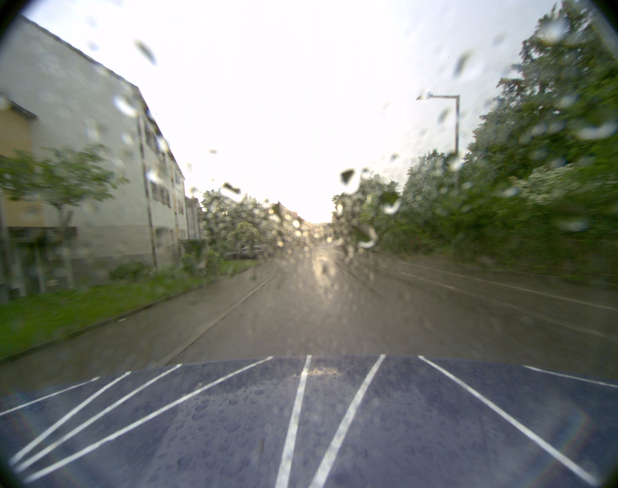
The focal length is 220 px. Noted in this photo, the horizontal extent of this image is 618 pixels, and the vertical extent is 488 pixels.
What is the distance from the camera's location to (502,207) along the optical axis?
8.24 m

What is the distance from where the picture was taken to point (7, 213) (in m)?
7.04

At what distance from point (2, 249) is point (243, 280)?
740cm

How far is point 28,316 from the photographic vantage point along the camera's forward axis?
4.59 m

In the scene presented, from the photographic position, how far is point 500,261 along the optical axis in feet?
26.8

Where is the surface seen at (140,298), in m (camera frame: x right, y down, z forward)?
(-4.64, 1.42, 5.93)

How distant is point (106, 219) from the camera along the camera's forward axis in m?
9.22

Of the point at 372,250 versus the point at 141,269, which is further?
the point at 372,250

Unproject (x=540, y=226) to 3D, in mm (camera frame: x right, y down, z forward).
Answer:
(7012, -610, 6613)

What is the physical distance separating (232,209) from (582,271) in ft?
136

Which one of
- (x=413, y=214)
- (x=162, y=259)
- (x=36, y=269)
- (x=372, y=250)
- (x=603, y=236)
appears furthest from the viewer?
(x=372, y=250)

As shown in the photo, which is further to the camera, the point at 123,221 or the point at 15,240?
the point at 123,221

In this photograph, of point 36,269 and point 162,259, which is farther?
point 162,259

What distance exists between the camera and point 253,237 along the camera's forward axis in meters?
30.9

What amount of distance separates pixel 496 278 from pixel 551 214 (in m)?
2.81

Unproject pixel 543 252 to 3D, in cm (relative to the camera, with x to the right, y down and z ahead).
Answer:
(709, 20, 660)

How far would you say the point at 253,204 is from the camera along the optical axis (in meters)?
54.7

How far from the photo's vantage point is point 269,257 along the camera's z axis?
21.4 m

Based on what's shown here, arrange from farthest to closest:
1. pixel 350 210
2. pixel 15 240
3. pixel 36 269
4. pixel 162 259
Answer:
pixel 350 210 > pixel 162 259 > pixel 36 269 > pixel 15 240

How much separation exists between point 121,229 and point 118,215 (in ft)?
1.95

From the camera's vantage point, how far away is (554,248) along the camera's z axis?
249 inches

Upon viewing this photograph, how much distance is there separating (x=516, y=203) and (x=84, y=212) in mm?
16951

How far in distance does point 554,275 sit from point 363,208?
995 inches
